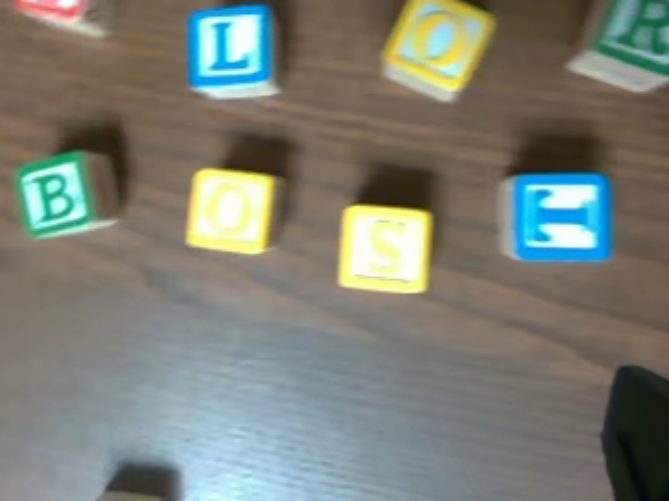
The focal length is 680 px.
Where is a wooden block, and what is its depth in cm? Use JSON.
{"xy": [443, 34], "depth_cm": 24.3}
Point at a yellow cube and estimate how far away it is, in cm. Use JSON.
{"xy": [387, 231], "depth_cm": 24.6}
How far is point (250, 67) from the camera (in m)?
0.257
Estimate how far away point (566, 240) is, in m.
0.233
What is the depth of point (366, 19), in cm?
27.8
